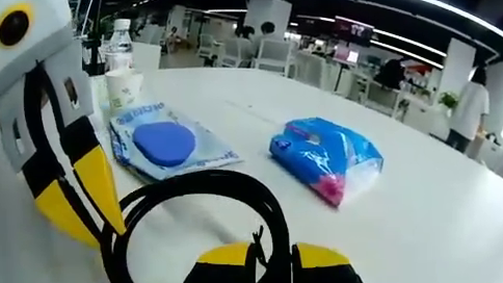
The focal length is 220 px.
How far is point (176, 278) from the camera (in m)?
0.13
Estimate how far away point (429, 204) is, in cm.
29.0
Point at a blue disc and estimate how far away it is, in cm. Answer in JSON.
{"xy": [167, 143], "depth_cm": 26.4}
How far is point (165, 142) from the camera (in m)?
0.27
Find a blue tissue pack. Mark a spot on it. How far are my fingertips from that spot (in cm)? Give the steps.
Where the fingertips would meet: pixel (287, 236), depth ≈ 12.8 cm
Blue tissue pack: pixel (328, 157), depth ≈ 26.6 cm
Ahead = object depth - fingertip depth = 26.6 - 12.8 = 13.8 cm
Right of the fingertips ≈ 6.3 cm
Down from the fingertips ≈ -4.1 cm
Distance = sqrt(ahead^2 + right^2 + down^2) = sqrt(13.8^2 + 6.3^2 + (-4.1)^2) = 15.7 cm
